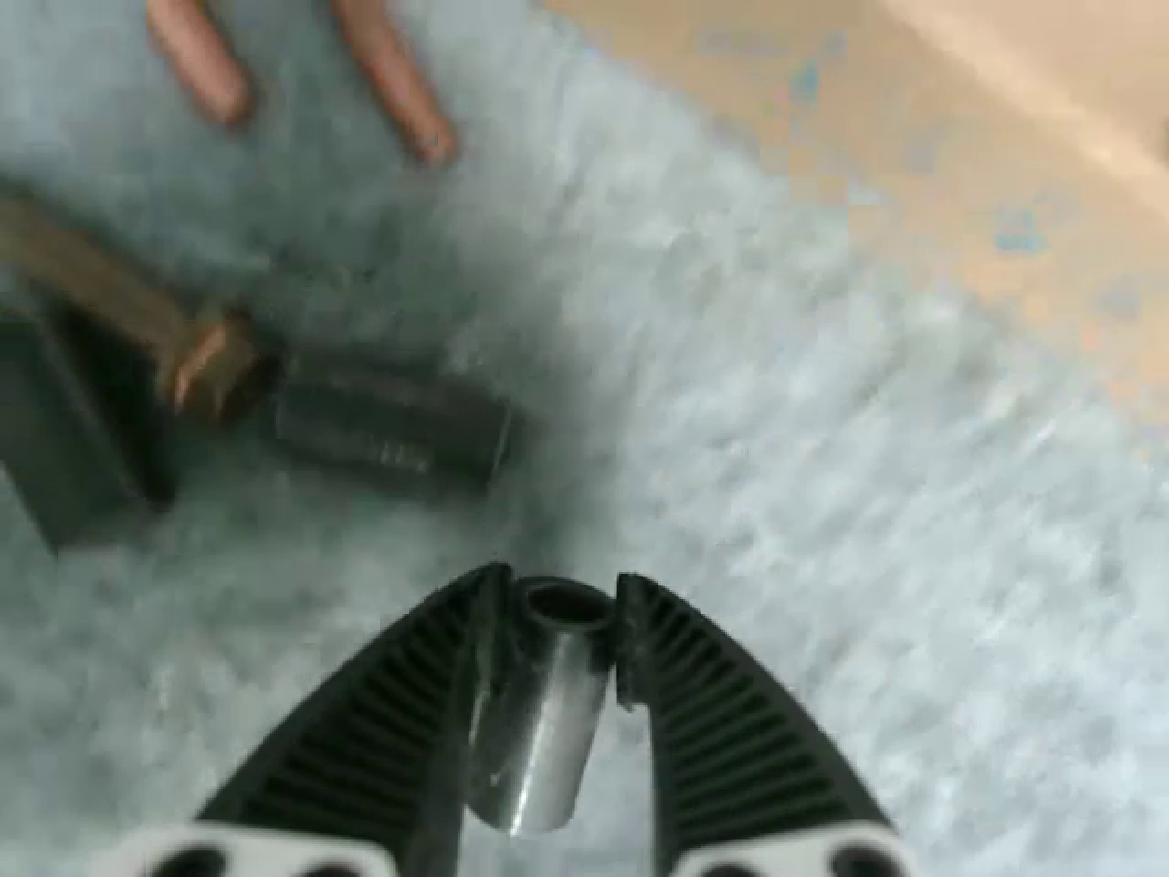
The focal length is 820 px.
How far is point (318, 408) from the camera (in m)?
0.12
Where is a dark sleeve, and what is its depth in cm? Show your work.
Location: (543, 702)
Edges: (508, 833), (562, 579)
Span in pixels = sqrt((562 - 508)**2 + (833 - 579)**2) = 260 px
Real span ~ 3.7 cm
Distance from the camera = focal length * real span / span in pixels = 820 * 3.7 / 260 = 11.7 cm
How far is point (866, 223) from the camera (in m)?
0.16
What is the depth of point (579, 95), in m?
0.15
